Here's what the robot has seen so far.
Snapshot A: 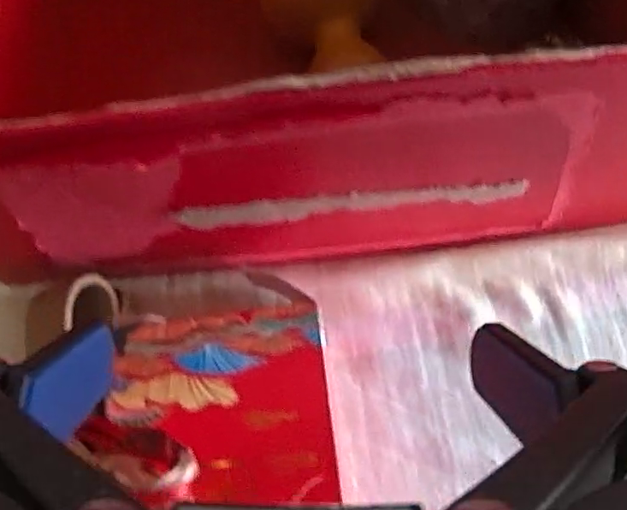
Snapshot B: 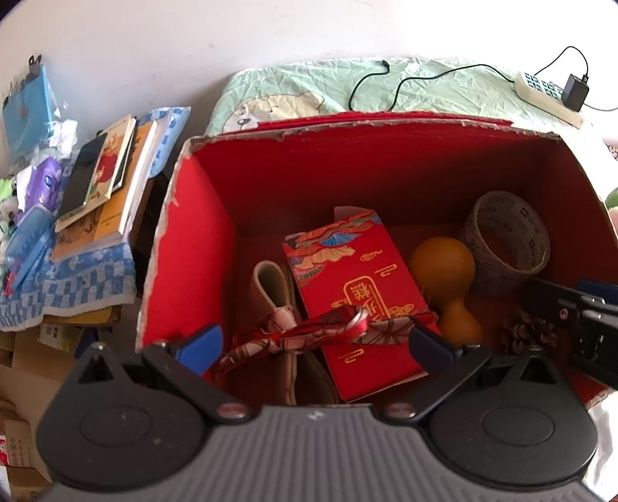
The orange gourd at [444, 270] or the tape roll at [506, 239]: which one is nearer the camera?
the orange gourd
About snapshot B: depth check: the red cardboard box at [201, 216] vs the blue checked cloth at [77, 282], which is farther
the blue checked cloth
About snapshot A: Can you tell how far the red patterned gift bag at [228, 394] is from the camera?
around 21.0 cm
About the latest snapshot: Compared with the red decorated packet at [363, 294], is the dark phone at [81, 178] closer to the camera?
no
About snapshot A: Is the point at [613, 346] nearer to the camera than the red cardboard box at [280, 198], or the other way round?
the red cardboard box at [280, 198]
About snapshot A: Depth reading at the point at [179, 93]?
around 30.2 cm
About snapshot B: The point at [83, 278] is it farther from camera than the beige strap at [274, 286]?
yes
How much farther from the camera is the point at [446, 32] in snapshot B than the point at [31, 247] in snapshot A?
16.5 cm
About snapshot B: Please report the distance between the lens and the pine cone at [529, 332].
around 18.3 cm
